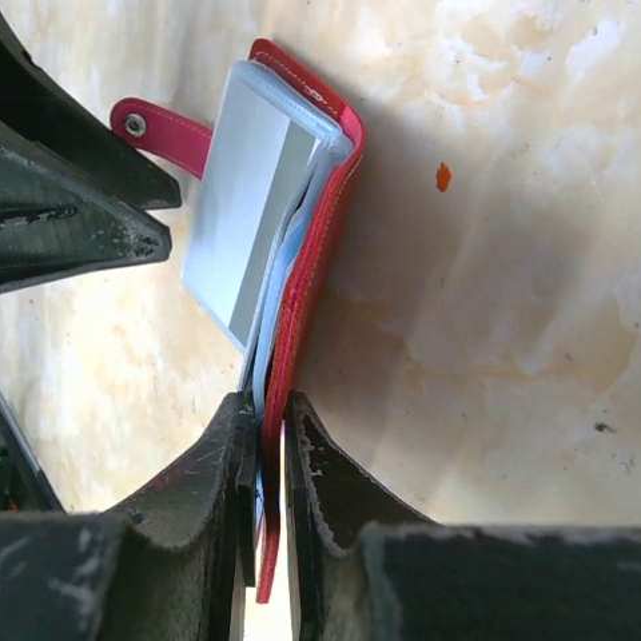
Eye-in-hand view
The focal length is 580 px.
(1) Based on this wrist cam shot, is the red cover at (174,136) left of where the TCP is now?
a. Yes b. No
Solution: a. Yes
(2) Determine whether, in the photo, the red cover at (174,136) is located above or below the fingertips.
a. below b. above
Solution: b. above
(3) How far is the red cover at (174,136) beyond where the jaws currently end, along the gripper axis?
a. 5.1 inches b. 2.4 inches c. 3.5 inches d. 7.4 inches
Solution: a. 5.1 inches
